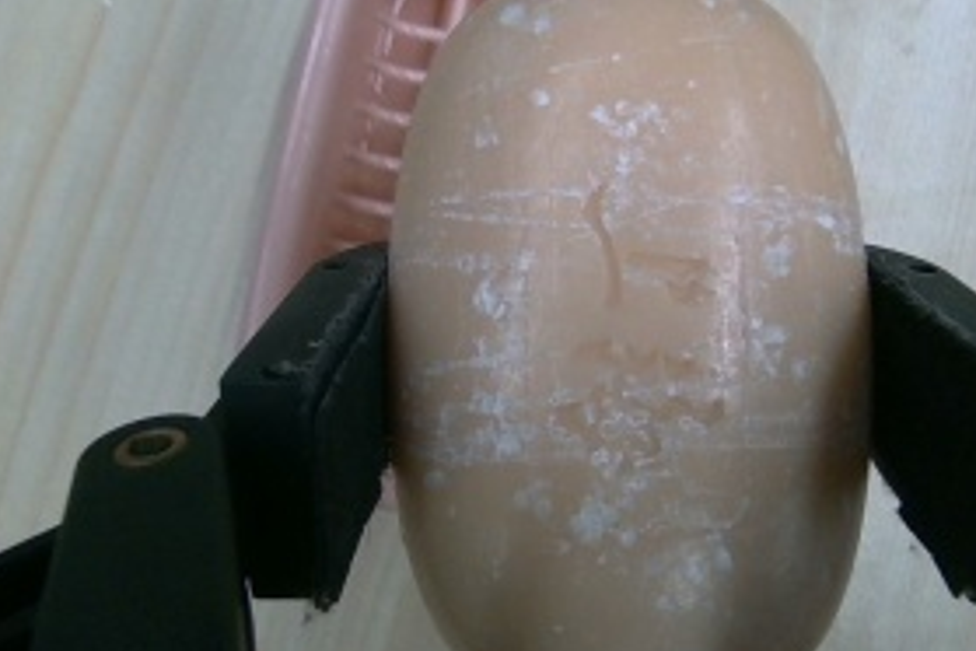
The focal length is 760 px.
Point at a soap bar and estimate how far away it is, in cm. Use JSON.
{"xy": [627, 274], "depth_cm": 7.3}
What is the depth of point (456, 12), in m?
0.166
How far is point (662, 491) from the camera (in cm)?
7.2
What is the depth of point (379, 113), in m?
0.161
